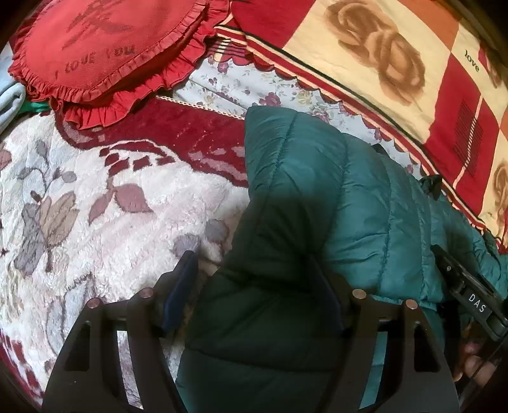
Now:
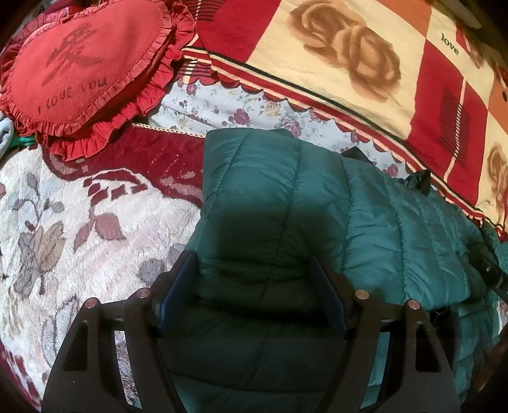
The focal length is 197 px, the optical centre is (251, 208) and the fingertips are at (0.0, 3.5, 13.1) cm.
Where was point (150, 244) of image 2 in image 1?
[185, 218]
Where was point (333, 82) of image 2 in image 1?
[364, 80]
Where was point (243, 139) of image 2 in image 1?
[293, 118]
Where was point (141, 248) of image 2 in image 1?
[174, 222]
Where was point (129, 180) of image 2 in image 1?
[153, 151]
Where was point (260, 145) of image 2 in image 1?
[311, 126]
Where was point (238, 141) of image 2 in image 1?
[289, 119]
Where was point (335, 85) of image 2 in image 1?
[365, 83]
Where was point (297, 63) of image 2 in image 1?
[331, 56]
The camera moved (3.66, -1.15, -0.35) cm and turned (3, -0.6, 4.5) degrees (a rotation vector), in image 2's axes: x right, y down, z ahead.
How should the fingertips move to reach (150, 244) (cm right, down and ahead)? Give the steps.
Same point in image 1: (185, 218)
Lens distortion: too large to triangulate
Estimated depth ≈ 14.6 cm
Right of the camera ≈ -8.4 cm
Down from the camera ≈ 3.0 cm
Offset = (right, down, depth) - fingertips = (-8.4, 3.0, 14.6) - (0.0, 3.5, 13.1) = (-8.4, -0.5, 1.5) cm
Is that point where the fingertips would close? no
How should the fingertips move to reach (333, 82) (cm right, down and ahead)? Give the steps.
Same point in image 1: (364, 80)
Lens distortion: too large to triangulate
Estimated depth ≈ 22.2 cm
Right of the camera ≈ 11.9 cm
Down from the camera ≈ -18.0 cm
Offset = (right, down, depth) - fingertips = (11.9, -18.0, 22.2) - (0.0, 3.5, 13.1) = (11.9, -21.5, 9.1) cm
Is that point where the fingertips would close? no
